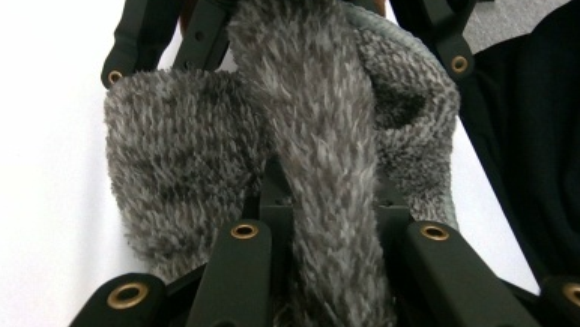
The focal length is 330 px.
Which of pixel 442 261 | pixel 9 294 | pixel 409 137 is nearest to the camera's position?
pixel 442 261

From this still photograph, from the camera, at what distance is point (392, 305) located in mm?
73

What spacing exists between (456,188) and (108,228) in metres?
0.16

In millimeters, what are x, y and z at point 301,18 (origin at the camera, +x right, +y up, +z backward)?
(3, 36, -79)

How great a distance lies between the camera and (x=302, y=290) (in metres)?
0.07

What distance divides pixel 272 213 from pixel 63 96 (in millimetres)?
159

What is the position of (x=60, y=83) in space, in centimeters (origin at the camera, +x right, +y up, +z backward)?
(-12.6, 4.4, -17.7)

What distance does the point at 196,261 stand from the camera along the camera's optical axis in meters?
0.10

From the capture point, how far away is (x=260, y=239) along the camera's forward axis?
0.07 metres

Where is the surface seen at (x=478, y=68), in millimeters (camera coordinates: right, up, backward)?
(193, 98, -329)

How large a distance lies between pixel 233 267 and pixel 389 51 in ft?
0.22

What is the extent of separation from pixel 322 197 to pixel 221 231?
24 mm

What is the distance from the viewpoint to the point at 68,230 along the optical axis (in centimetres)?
14.6

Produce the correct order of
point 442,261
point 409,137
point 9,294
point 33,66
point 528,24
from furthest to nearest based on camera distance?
point 528,24 > point 33,66 > point 9,294 > point 409,137 > point 442,261

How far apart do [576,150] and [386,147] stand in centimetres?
21.1

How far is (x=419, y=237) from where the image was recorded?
0.226ft

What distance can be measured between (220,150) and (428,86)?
63mm

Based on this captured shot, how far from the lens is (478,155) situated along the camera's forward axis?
25.4 cm

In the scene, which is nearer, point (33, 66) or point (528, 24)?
point (33, 66)

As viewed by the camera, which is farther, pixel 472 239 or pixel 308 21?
pixel 472 239

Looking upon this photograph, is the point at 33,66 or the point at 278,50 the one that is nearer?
the point at 278,50

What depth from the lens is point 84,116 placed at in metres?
0.17

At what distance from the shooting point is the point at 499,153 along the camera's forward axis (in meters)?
0.25
